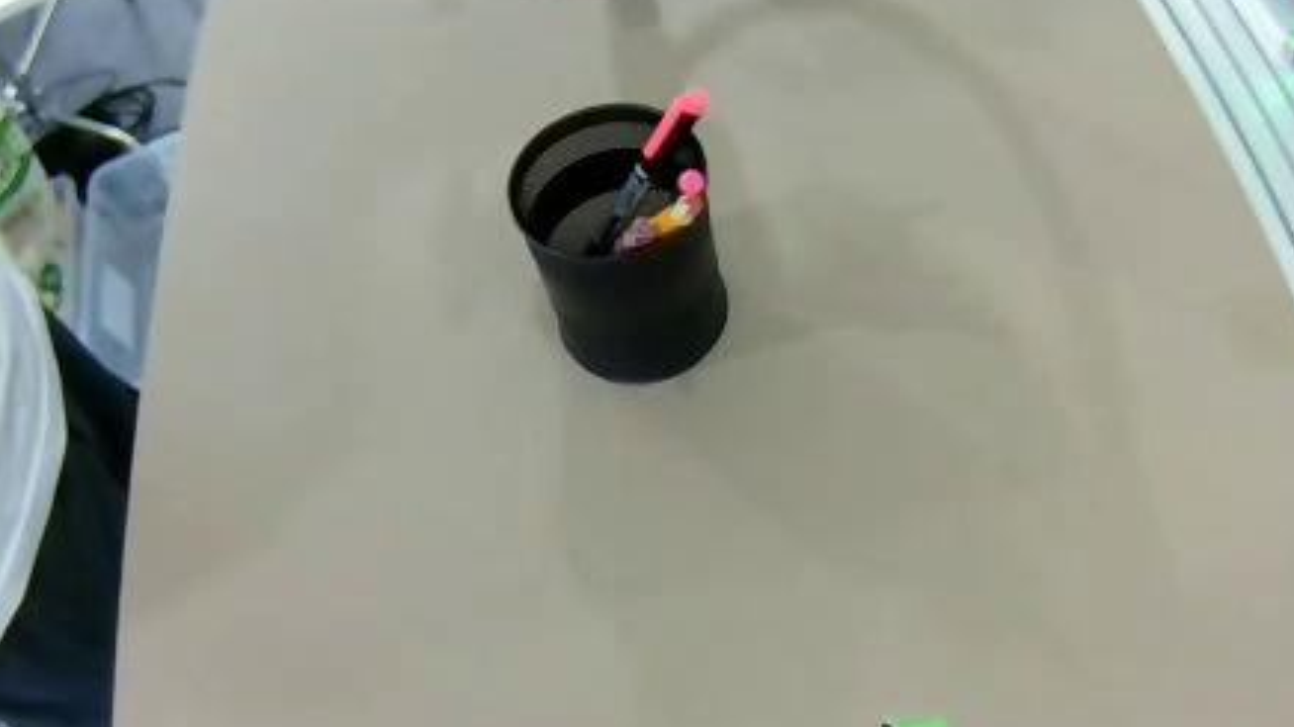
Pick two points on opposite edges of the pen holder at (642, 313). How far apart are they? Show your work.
Actual size ≈ 12.7 cm
Edges: (572, 114), (676, 376)
Size in pixels = √((676 - 572)² + (376 - 114)²) = 282 px
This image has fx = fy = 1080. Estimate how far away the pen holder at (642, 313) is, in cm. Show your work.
Depth = focal length × actual size / size in pixels = 1080 × 12.7 / 282 = 48.6 cm
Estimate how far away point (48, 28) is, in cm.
238.9
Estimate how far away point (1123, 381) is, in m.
0.445
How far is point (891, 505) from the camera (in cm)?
44.7
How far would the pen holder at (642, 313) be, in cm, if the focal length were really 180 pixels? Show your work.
Depth = focal length × actual size / size in pixels = 180 × 12.7 / 282 = 8.1 cm
